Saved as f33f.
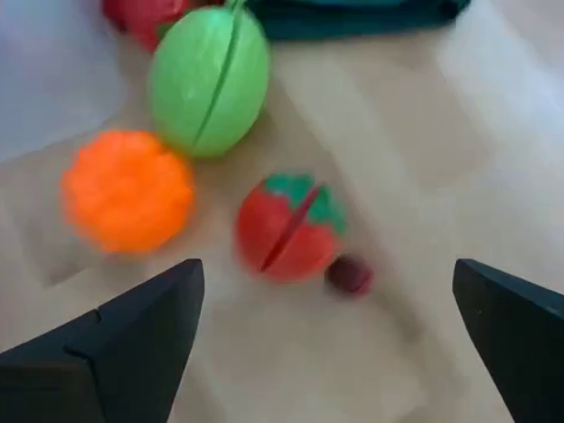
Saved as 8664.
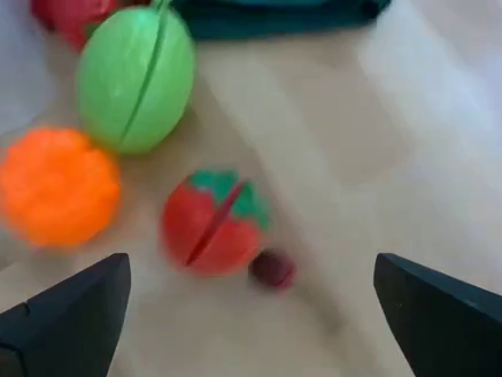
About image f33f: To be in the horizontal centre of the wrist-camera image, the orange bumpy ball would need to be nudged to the right.
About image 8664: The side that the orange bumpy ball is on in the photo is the left.
